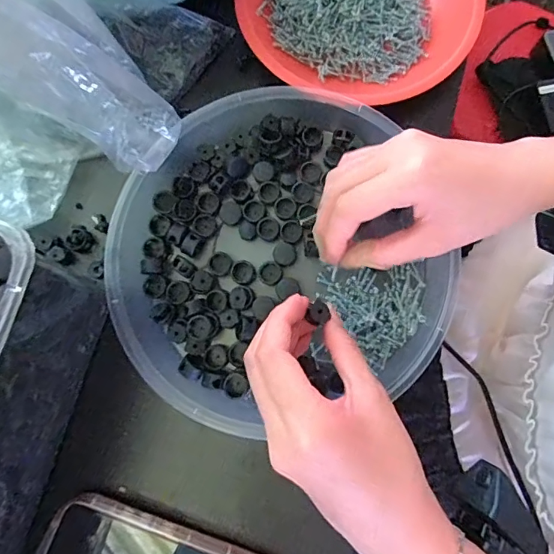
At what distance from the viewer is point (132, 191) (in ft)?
1.03

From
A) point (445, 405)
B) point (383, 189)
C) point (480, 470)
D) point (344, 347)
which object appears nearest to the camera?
point (383, 189)

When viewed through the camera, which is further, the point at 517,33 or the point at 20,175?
the point at 517,33

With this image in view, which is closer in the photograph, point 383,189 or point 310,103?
point 383,189

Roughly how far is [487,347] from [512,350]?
0.271 feet

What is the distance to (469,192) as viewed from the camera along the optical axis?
0.743 ft

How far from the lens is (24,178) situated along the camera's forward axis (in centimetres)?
34.0

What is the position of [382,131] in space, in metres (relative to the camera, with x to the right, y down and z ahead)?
(0.077, -0.106, 0.306)

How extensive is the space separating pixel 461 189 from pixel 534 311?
183 mm

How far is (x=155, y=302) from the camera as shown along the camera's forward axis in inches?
13.22

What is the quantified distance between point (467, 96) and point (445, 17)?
1.106 feet

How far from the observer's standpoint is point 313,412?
22.1 cm

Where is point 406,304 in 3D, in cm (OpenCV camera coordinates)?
(9.3, 1.8, 31.5)

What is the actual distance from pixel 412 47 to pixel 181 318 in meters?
0.28

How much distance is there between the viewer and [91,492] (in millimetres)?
331

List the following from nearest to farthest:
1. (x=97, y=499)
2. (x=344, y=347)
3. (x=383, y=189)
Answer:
(x=383, y=189) < (x=344, y=347) < (x=97, y=499)

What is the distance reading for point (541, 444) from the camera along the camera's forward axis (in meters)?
0.30

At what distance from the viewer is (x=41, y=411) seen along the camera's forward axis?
0.943ft

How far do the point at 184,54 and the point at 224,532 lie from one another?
34.6 centimetres

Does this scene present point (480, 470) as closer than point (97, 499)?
Yes

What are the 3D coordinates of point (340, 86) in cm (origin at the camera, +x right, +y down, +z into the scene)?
(5.1, -15.0, 32.9)

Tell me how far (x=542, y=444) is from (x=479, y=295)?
0.589 ft

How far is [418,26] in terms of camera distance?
0.33m
